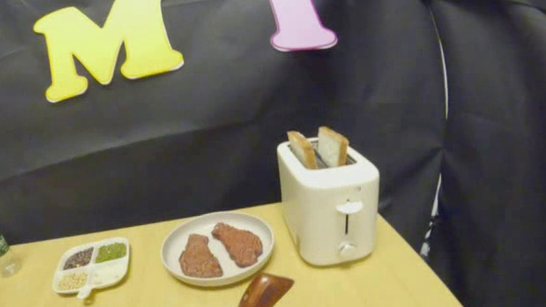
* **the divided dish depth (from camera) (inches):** 17.5
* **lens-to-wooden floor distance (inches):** not visible
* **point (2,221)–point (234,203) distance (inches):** 27.4
